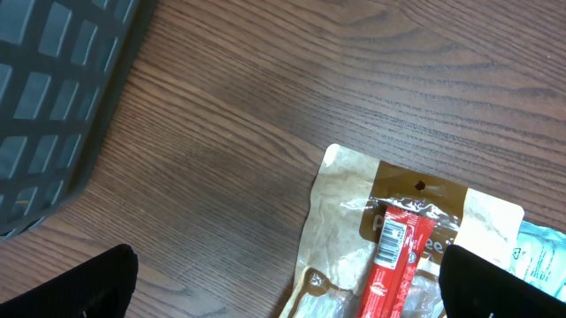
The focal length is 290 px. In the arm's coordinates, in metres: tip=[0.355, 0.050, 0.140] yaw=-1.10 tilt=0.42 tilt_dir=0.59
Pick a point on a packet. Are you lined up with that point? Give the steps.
Packet: at (363, 185)
Spot straight below the gripper: (292, 193)
Gap right in the image ≈ 0.058 m
Gap up in the image ≈ 0.009 m
Image right, in the arm's axes = (cos(yaw), sin(yaw)) = (cos(-1.10), sin(-1.10)) = (0.454, -0.891)
Image up, in the arm's axes = (-sin(yaw), cos(yaw)) = (0.891, 0.454)
Move = gap right × image right + gap up × image up = 0.058 × (0.454, -0.891) + 0.009 × (0.891, 0.454) = (0.034, -0.048) m
Target = tip + move = (0.355, 0.050) + (0.034, -0.048) = (0.389, 0.002) m
Length of the move = √(0.034² + (-0.048)²) = 0.059 m
Lined up (within 0.02 m)? 0.059 ≥ 0.02, so no
